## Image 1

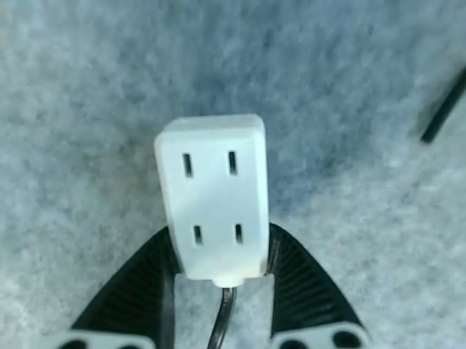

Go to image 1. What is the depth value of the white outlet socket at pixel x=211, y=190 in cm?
9.5 centimeters.
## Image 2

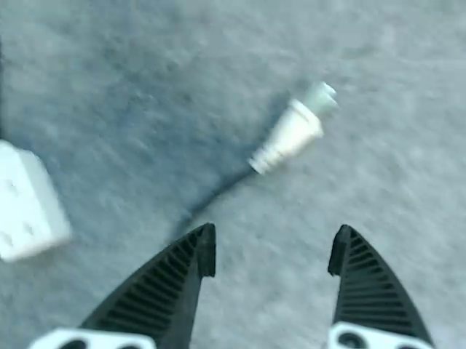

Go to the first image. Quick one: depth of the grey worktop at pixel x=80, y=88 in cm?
11.1 centimeters.
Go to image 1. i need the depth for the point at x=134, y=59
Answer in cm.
10.8 centimeters.
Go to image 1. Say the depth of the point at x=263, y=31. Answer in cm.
10.6 centimeters.
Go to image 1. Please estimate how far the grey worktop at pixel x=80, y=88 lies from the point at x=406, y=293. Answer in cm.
16.1 centimeters.
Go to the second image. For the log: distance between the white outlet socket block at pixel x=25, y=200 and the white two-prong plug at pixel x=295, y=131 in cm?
14.1 centimeters.
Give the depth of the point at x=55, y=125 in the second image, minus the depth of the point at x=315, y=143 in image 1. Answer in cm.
5.7 centimeters.
